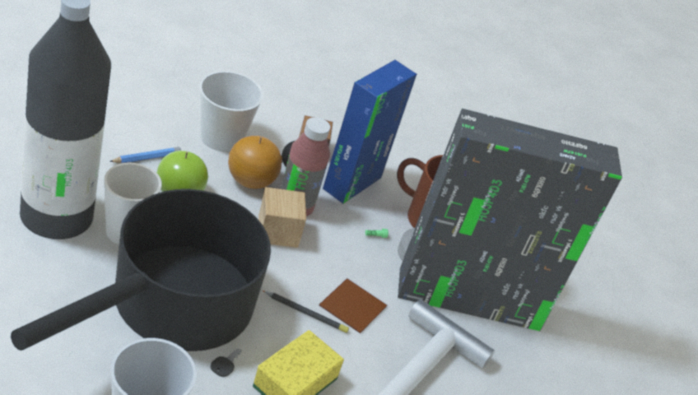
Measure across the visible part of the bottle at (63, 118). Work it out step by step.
True size ~ 8.6 cm
Edge pixels: (24, 116), (104, 121)
Apparent size = sqrt((104 - 24)**2 + (121 - 116)**2) = 80 px
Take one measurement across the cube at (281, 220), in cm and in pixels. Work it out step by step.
True size ~ 6.9 cm
Edge pixels: (278, 244), (286, 190)
Apparent size = sqrt((286 - 278)**2 + (244 - 190)**2) = 55 px
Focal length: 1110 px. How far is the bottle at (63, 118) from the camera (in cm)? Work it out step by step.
Depth = focal length * true size / apparent size = 1110 * 8.6 / 80 = 119.3 cm
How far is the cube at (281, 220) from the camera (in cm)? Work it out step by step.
Depth = focal length * true size / apparent size = 1110 * 6.9 / 55 = 139.3 cm
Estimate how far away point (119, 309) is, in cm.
125.6
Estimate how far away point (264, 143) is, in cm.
144.4
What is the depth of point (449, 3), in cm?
195.6
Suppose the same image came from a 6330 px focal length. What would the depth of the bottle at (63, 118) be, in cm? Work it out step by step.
Depth = focal length * true size / apparent size = 6330 * 8.6 / 80 = 680.5 cm
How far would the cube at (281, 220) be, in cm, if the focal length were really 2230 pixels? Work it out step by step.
Depth = focal length * true size / apparent size = 2230 * 6.9 / 55 = 279.8 cm
